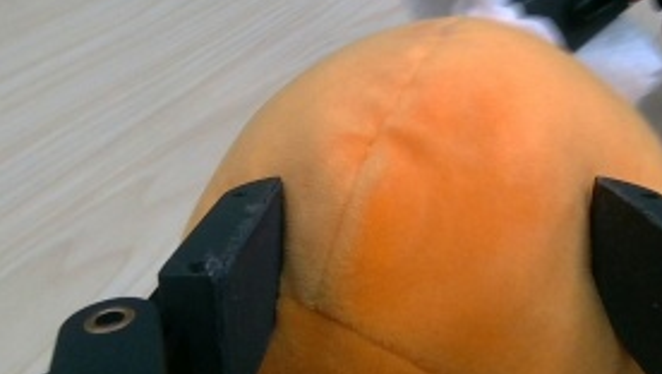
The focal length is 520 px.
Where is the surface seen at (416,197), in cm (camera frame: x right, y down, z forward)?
(1.4, 0.2, 8.6)

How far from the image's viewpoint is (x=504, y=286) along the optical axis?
82 mm

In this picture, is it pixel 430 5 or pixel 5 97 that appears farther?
pixel 5 97

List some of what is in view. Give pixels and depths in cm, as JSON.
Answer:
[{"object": "orange plush", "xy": [447, 252], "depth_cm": 8.3}]

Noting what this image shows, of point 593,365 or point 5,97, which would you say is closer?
point 593,365

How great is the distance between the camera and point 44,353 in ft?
0.57

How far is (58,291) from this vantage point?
188 mm

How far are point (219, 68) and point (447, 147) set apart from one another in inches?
8.08

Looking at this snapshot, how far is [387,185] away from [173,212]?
14.1cm

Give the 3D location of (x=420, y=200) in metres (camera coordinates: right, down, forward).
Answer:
(0.015, 0.002, 0.086)

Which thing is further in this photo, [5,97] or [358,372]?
[5,97]

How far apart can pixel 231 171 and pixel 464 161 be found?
1.87 inches

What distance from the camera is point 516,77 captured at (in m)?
0.09

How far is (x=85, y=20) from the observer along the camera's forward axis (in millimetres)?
307

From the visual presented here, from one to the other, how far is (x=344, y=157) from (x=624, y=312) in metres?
0.05

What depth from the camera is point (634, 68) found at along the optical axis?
0.470 feet

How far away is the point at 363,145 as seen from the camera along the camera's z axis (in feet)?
0.30

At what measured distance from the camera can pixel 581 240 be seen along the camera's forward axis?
8.7 centimetres
